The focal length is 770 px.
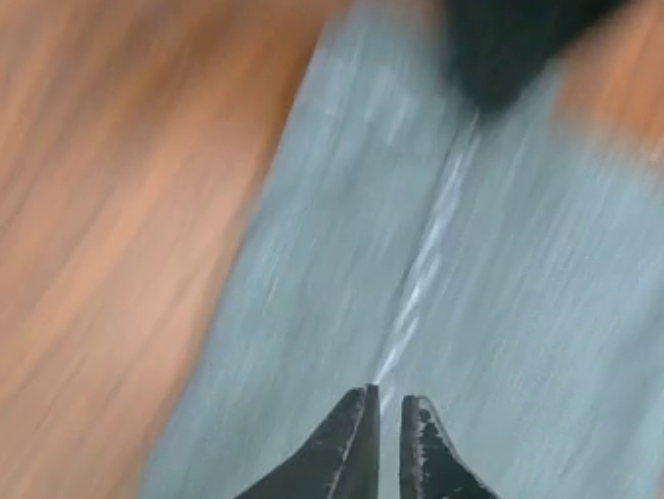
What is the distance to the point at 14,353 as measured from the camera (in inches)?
9.06

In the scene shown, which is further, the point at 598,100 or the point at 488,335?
the point at 598,100

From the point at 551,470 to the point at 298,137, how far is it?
140 mm

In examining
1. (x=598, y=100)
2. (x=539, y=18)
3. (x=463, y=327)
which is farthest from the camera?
(x=598, y=100)

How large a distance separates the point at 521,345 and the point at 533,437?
0.031 metres

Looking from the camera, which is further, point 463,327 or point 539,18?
point 463,327

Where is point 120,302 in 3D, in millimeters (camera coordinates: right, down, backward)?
(-63, 16, -239)

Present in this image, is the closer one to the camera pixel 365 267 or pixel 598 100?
pixel 365 267

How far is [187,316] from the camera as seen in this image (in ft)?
0.792

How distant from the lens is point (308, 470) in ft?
0.332

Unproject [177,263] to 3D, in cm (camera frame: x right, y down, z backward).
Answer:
(-4.7, 0.5, -24.5)

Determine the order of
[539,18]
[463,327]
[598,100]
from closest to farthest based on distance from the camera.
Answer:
[539,18] → [463,327] → [598,100]

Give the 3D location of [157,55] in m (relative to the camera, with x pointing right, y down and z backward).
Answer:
(-0.056, -0.063, -0.259)

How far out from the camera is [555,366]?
25.5cm

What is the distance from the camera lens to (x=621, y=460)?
252 mm

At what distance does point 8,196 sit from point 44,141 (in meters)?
0.020

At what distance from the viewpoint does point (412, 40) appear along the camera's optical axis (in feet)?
0.887

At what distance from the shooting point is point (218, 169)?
25.4 centimetres

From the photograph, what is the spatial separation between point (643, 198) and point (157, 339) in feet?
0.588

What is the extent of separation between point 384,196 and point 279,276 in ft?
0.145

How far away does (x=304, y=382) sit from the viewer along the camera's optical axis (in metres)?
0.240

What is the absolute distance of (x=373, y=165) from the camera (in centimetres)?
25.8

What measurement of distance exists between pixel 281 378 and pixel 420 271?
5.7 centimetres
